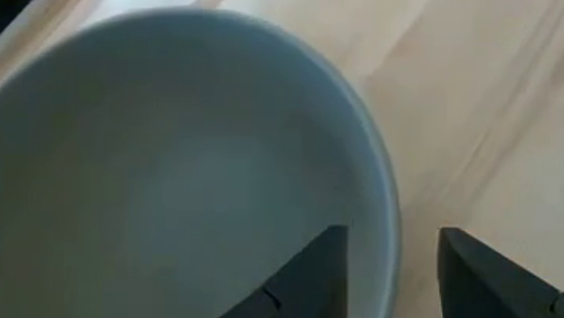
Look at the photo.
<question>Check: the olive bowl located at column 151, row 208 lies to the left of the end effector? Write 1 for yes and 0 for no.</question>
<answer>1</answer>
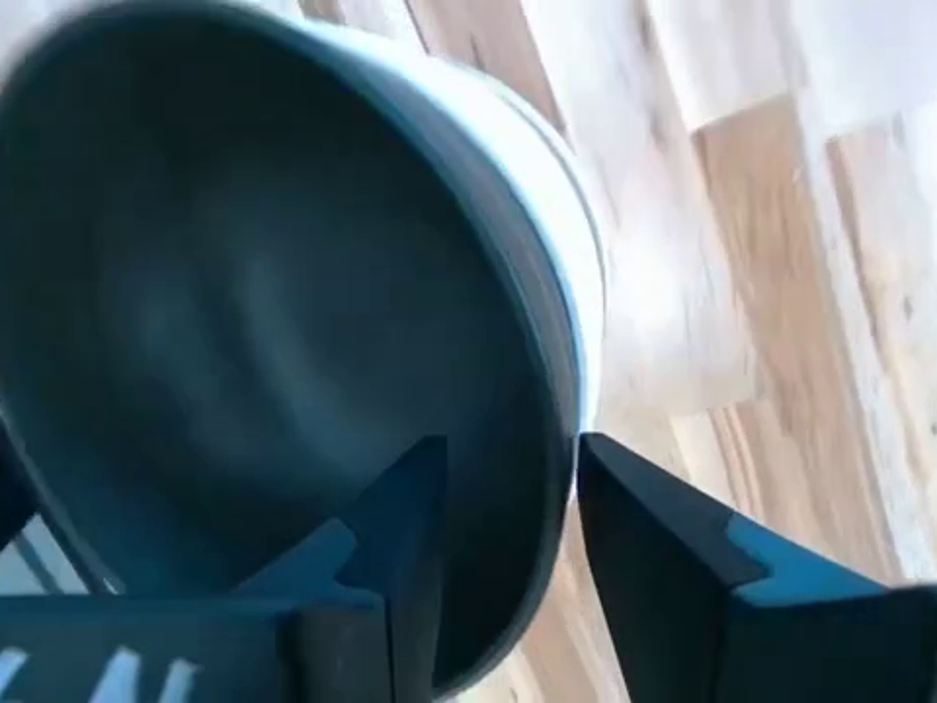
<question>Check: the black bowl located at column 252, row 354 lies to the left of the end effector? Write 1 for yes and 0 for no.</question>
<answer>1</answer>
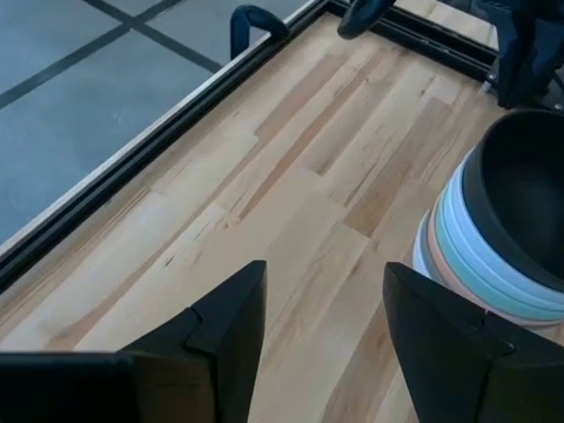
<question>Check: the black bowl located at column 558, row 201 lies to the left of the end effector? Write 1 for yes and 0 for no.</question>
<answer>0</answer>
